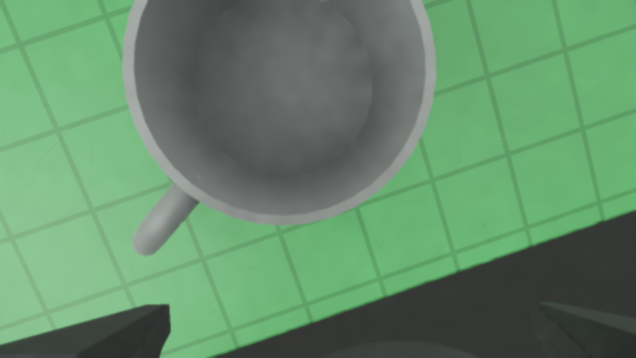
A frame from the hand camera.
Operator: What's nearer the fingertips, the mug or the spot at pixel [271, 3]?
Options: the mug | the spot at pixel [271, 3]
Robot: the mug
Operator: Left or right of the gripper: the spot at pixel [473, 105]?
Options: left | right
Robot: right
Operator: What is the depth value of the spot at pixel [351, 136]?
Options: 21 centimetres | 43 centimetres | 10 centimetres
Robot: 21 centimetres
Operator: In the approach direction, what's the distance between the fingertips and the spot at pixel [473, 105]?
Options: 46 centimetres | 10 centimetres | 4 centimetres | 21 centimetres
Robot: 10 centimetres
